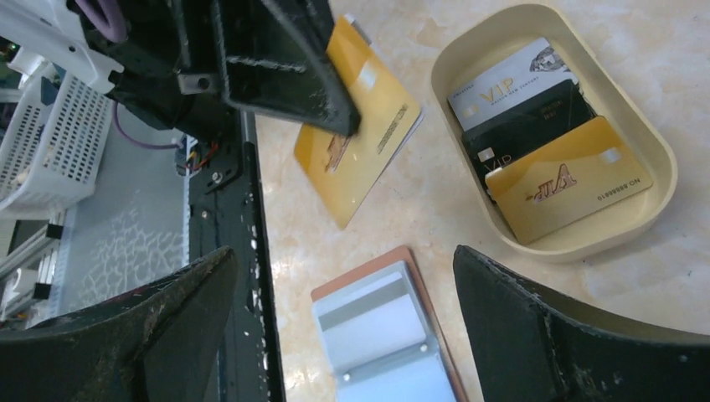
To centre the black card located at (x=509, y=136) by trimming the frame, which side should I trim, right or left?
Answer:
Left
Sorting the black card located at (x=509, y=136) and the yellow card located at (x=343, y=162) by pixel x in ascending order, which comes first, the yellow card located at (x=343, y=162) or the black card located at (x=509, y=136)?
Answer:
The yellow card
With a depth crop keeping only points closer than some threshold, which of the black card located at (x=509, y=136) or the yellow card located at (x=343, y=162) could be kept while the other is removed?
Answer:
The yellow card
